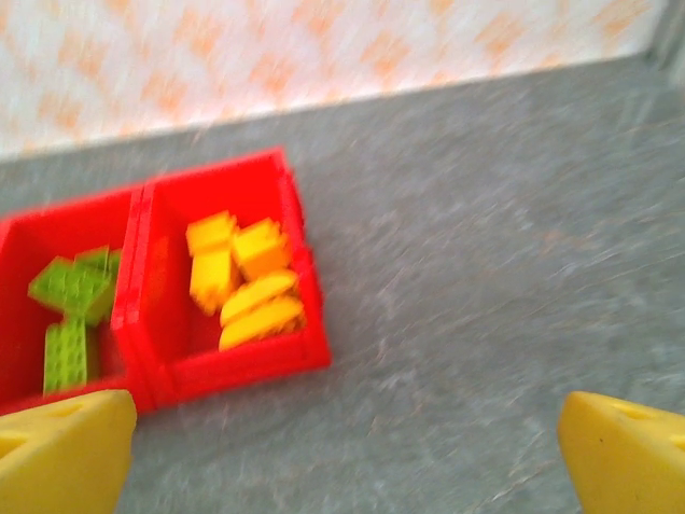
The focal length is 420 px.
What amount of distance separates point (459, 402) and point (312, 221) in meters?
0.212

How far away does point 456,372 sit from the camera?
0.298m

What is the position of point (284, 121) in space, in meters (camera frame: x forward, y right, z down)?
(0.524, -0.072, -0.169)

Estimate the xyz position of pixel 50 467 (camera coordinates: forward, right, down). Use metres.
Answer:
(0.069, -0.048, 0.034)

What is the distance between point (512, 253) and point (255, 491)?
0.265 m

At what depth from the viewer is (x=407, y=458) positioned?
26.8 cm

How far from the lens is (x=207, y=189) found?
0.359m

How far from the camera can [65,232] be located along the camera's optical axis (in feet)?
1.188

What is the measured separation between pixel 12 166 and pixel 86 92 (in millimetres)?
144

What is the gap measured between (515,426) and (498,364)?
0.042m

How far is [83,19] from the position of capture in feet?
1.539

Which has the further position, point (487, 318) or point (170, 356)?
point (487, 318)

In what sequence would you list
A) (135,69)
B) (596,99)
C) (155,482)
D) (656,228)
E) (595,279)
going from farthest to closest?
(135,69) → (596,99) → (656,228) → (595,279) → (155,482)

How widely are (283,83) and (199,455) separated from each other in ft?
1.437

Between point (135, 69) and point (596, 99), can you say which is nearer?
point (596, 99)

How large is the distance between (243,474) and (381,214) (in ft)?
0.801

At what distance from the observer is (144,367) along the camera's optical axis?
27.3 centimetres

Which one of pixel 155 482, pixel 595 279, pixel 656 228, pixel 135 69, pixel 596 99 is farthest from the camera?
pixel 135 69

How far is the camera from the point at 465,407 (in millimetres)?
282

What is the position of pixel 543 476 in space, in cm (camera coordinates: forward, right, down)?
(25.1, 12.1, 13.2)

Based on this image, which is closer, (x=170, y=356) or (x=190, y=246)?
(x=170, y=356)

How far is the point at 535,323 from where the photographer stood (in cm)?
31.2

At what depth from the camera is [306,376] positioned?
1.025 feet
